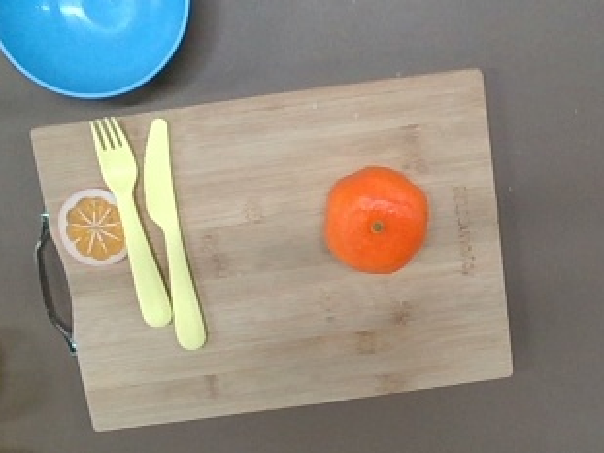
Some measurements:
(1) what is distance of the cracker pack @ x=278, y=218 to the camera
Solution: There isn't a cracker pack in this view.
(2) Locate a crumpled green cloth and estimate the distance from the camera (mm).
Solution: This photo doesn't show any crumpled green cloth.
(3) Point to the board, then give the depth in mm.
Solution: x=302, y=333, 576 millimetres
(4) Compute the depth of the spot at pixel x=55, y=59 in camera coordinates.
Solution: Around 525 millimetres
